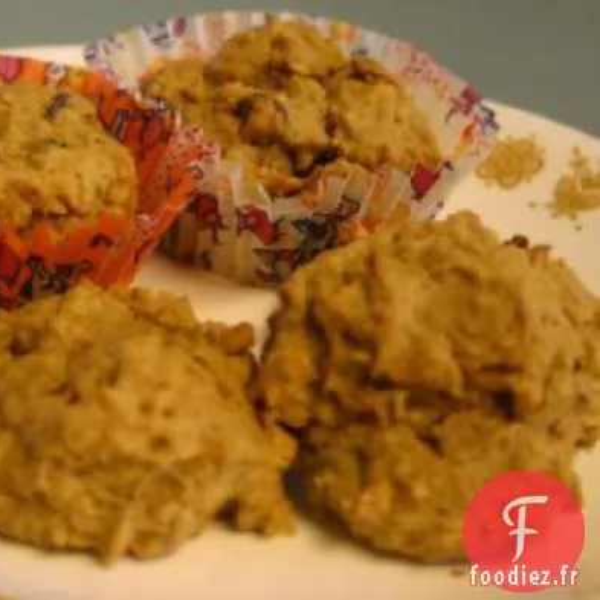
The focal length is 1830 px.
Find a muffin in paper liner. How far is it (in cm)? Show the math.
Position in the image: (329, 196)
Edge pixels: (87, 64), (472, 168)
Size in pixels = √((472 - 87)² + (168 - 64)²) = 399 px
True size ≈ 6.9 cm
Distance = focal length · true size / size in pixels = 1830 · 6.9 / 399 = 31.6 cm
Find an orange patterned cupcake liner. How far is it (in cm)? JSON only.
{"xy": [6, 258], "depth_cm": 28.1}
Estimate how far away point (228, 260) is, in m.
0.319
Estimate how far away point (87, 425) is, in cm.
23.9
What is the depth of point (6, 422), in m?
0.245
